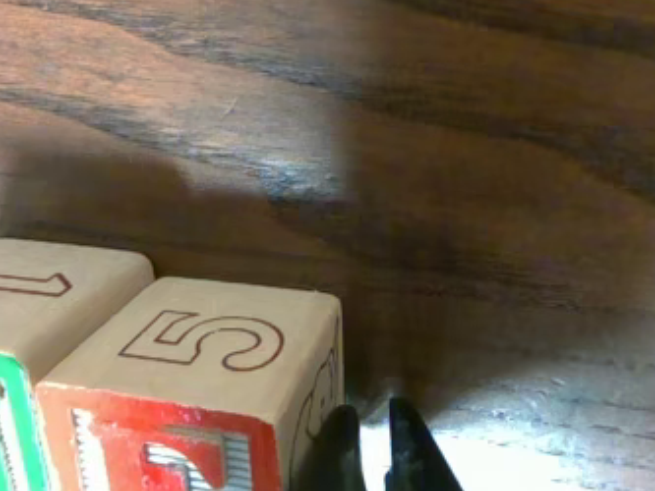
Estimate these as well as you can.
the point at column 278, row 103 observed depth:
87mm
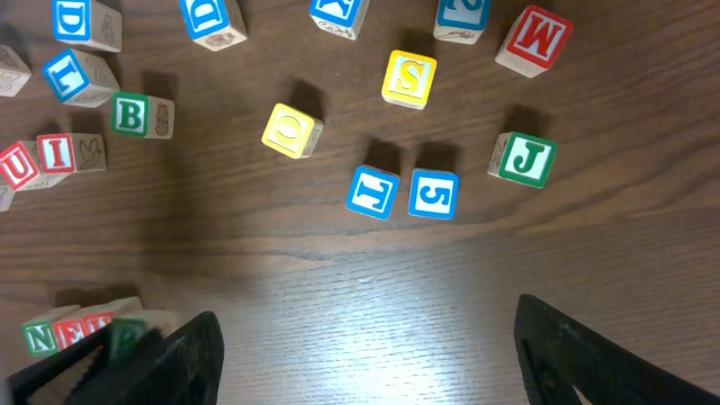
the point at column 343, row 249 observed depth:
287mm
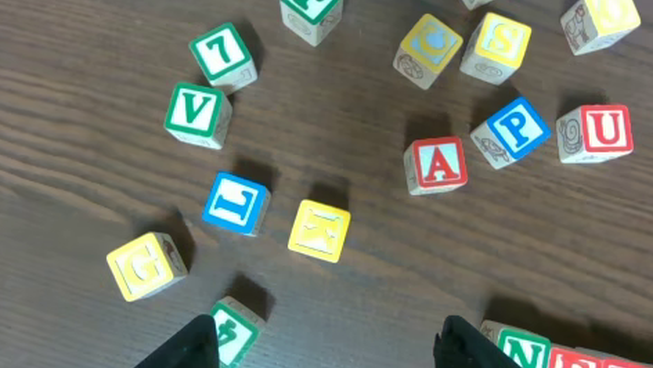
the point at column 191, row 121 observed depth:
267mm
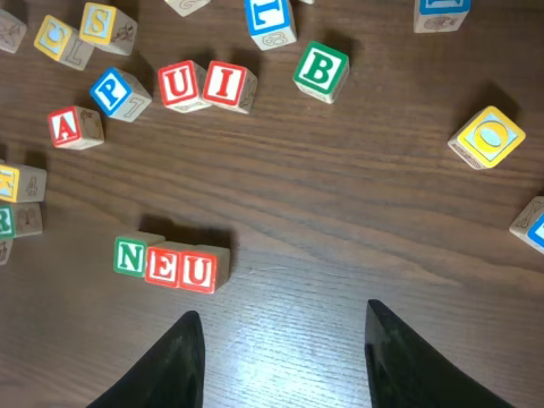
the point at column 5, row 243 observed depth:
358mm
